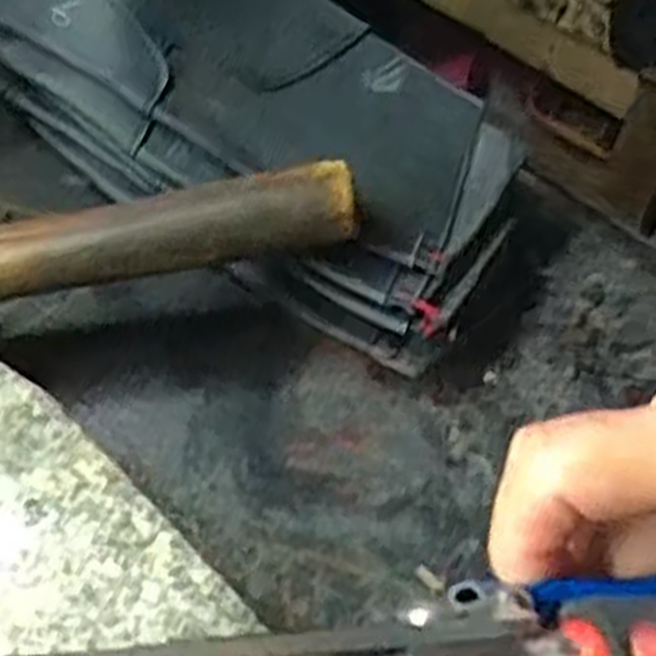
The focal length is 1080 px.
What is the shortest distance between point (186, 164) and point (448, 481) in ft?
0.467

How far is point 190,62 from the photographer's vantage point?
39.0cm

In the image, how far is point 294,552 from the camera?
33.9cm

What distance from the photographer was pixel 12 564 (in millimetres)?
311

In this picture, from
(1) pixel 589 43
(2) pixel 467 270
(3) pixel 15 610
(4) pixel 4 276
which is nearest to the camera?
(3) pixel 15 610

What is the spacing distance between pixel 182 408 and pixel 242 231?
0.213ft

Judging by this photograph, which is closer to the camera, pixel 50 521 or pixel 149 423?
pixel 50 521

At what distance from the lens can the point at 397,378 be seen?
37.1cm

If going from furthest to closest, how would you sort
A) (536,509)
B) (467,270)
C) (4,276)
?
1. (467,270)
2. (4,276)
3. (536,509)

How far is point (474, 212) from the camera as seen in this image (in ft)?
1.233

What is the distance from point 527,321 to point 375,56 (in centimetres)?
11.3

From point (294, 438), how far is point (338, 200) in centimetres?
7.9

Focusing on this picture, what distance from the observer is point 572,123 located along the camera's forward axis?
113.5 centimetres

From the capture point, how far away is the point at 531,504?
0.769 feet

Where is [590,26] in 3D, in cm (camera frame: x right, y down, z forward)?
(23.4, -26.9, 97.1)

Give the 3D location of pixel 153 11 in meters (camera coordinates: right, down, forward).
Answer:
(-0.064, -0.117, 0.386)

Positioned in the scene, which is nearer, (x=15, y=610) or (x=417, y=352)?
(x=15, y=610)

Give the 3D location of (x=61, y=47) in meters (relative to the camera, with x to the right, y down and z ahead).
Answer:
(-0.099, -0.104, 0.386)

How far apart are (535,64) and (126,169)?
2.449 feet

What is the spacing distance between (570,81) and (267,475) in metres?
0.773

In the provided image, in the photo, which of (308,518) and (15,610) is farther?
(308,518)

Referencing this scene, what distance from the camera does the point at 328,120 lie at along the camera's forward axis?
1.280 ft

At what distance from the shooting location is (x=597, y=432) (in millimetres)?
230
